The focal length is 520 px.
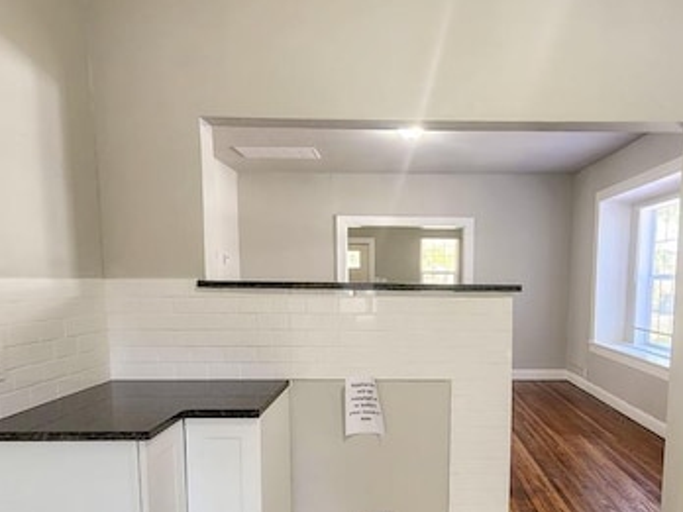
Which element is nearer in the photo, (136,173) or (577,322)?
(136,173)

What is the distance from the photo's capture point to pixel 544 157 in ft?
17.3

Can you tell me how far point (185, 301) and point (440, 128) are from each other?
4.50 ft

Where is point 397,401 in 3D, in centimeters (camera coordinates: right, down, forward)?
(26, 68, 230)

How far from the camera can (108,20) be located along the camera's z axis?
248cm

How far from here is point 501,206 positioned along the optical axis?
618 cm

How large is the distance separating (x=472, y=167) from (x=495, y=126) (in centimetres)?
360

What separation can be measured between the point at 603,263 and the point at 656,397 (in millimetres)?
1669

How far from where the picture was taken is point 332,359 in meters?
2.33

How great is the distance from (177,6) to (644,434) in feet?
14.1

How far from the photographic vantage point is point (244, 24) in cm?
242

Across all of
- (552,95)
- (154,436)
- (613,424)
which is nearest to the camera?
(154,436)

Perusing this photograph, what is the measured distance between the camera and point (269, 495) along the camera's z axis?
1949 millimetres

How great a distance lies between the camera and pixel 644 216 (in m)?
5.08

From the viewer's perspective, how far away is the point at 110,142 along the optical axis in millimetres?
2470

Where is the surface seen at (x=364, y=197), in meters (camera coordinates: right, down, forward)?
(0.31, -0.63, 6.20)

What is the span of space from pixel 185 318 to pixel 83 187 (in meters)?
0.66

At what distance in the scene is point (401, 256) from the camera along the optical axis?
913cm

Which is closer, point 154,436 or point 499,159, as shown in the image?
point 154,436

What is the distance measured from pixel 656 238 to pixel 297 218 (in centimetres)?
388

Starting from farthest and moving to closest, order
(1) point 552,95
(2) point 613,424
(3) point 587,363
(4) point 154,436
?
(3) point 587,363 > (2) point 613,424 > (1) point 552,95 > (4) point 154,436

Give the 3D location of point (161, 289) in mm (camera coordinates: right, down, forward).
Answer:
(-771, 172, 2419)

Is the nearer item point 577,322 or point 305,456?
point 305,456
